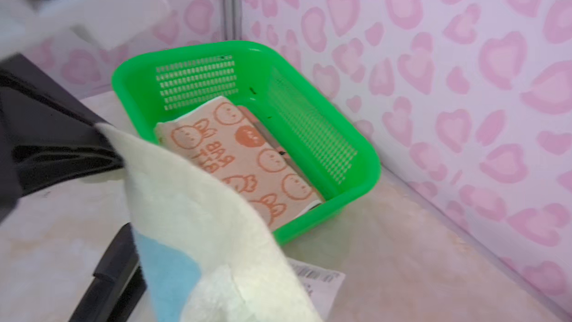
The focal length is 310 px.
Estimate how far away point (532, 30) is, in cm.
36.2
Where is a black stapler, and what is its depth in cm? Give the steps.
Pixel: (97, 311)
Opposite edges: (82, 297), (126, 321)
Size in the image = sqrt((126 - 82)^2 + (321 - 297)^2) = 50 px
Real size ≈ 5.2 cm
Distance from the camera = focal length * real size / size in the image = 310 * 5.2 / 50 = 32.2 cm
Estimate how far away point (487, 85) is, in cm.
42.1
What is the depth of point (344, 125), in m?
0.473
